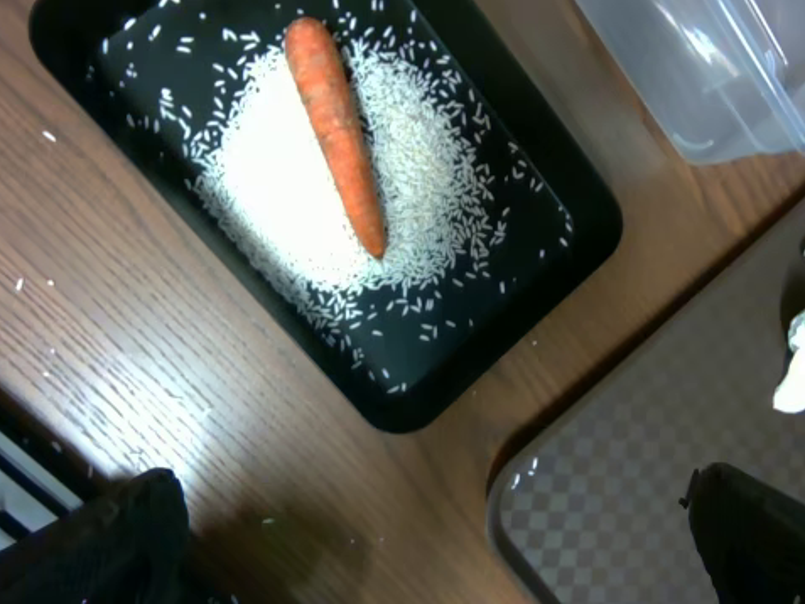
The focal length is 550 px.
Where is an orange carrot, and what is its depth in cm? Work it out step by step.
Pixel: (313, 53)
Opposite edges: (320, 145), (361, 130)
Size in pixels = sqrt((361 - 320)**2 + (145 - 130)**2) = 44 px
Physical size ~ 2.3 cm
Depth = focal length * physical size / size in pixels = 550 * 2.3 / 44 = 28.8 cm
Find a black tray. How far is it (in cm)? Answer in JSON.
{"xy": [567, 196], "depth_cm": 33.9}
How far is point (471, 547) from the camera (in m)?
0.34
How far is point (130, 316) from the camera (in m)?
0.29
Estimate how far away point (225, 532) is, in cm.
30.9
